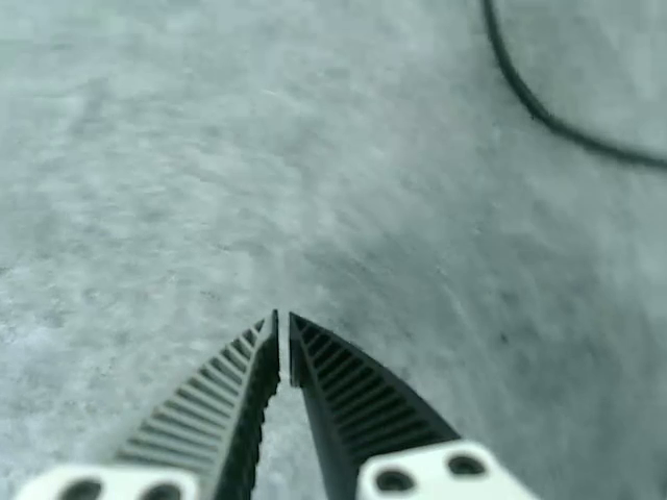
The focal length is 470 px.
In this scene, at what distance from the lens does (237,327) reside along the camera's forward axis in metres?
0.147

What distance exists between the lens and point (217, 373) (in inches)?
3.74

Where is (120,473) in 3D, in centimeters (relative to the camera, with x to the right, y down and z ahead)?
(-2.9, 3.3, 6.9)

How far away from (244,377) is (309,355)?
0.016 m

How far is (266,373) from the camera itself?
10.5 cm

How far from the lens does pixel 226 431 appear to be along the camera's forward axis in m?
0.081

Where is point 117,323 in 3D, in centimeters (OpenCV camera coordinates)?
(-6.5, 2.4, 14.8)

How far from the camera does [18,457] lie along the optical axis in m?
0.155

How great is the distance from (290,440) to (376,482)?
0.084 m

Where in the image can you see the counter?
(155, 157)

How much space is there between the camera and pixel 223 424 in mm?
82

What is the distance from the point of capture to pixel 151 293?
0.147m

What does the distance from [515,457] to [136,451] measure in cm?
11.8

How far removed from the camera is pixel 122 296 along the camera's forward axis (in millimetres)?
148
